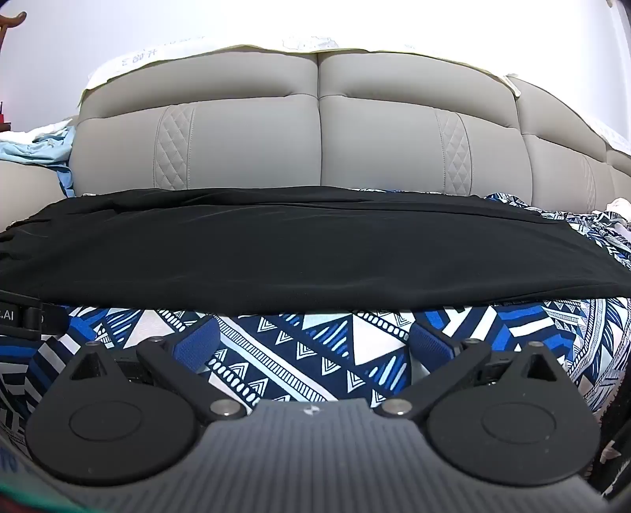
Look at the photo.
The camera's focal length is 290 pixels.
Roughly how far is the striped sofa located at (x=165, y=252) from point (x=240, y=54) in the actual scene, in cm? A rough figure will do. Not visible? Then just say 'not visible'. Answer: not visible
